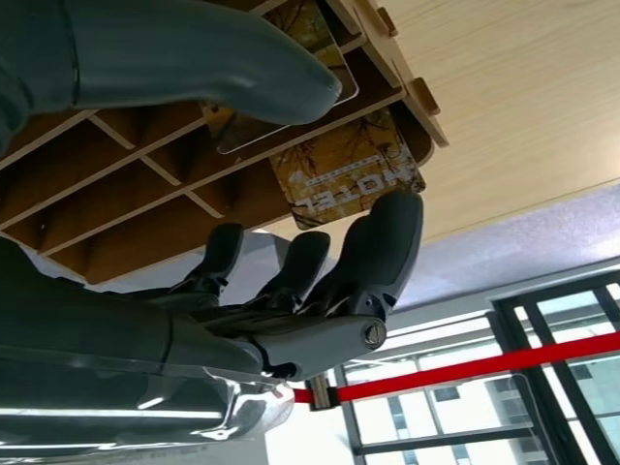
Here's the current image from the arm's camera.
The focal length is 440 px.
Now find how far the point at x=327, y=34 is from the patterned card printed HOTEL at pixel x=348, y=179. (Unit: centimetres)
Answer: 7 centimetres
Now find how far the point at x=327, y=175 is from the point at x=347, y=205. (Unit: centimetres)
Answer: 2 centimetres
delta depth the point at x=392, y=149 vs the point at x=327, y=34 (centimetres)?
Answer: 5 centimetres
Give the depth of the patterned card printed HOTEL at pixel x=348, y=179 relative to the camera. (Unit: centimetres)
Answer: 21 centimetres
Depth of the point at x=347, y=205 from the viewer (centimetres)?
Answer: 21 centimetres
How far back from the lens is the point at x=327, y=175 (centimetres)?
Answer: 21 centimetres
